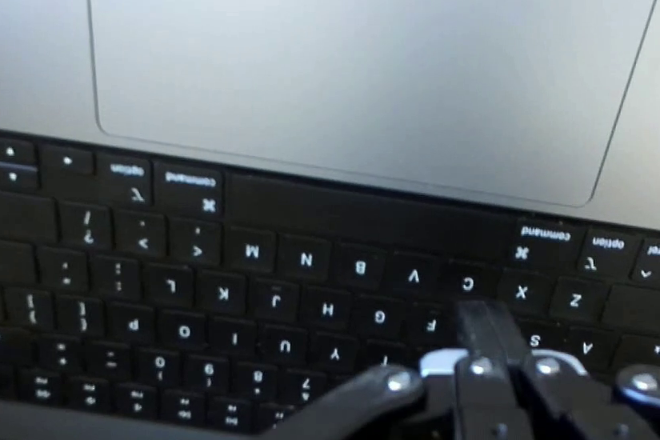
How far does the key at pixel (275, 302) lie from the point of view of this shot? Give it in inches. Somewhere near 8.4 in.
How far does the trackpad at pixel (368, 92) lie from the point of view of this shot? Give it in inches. Somewhere near 7.1 in.
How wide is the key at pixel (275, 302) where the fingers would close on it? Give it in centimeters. Close to 1.7 cm.
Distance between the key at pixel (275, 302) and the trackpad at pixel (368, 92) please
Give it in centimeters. Approximately 8.2 cm.
